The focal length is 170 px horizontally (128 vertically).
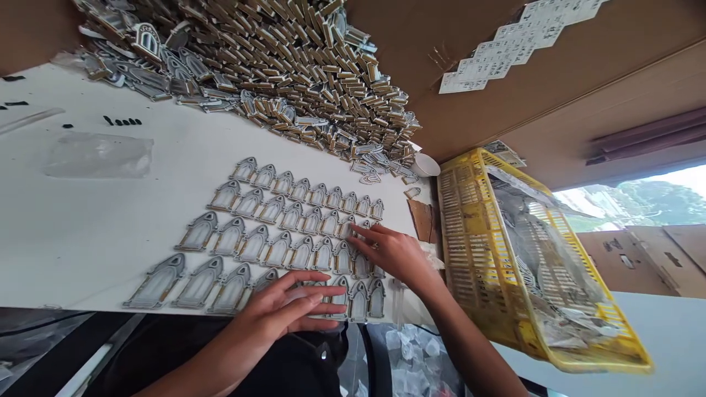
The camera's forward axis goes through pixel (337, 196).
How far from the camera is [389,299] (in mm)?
331

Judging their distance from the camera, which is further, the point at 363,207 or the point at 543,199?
the point at 543,199

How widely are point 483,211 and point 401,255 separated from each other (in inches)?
11.31

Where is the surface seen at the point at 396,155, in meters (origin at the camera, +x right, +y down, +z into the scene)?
(0.177, -0.164, 0.517)

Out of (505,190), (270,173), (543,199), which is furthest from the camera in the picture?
(505,190)

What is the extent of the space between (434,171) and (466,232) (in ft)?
0.887

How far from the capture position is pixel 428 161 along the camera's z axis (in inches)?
23.08

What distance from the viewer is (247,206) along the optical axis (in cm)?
29.8

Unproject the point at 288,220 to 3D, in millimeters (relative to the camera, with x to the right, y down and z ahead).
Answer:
(-89, 58, 320)

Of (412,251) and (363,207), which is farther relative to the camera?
(363,207)

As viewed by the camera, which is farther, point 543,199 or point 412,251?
point 543,199

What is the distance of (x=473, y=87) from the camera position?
373 millimetres

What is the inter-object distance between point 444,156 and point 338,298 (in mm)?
631

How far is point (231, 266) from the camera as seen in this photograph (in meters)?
0.248

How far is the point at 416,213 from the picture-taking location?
49.0cm

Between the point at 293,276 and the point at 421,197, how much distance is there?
0.473m

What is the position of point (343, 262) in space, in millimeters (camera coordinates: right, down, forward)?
(13, 165, 324)

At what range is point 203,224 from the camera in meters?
0.258

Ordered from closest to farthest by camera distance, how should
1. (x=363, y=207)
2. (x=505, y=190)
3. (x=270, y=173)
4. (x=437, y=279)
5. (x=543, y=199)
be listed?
(x=437, y=279) → (x=270, y=173) → (x=363, y=207) → (x=543, y=199) → (x=505, y=190)

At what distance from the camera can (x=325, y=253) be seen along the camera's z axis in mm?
318

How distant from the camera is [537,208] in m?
0.620

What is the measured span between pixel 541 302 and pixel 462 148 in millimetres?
500

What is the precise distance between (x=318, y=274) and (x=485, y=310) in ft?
1.136
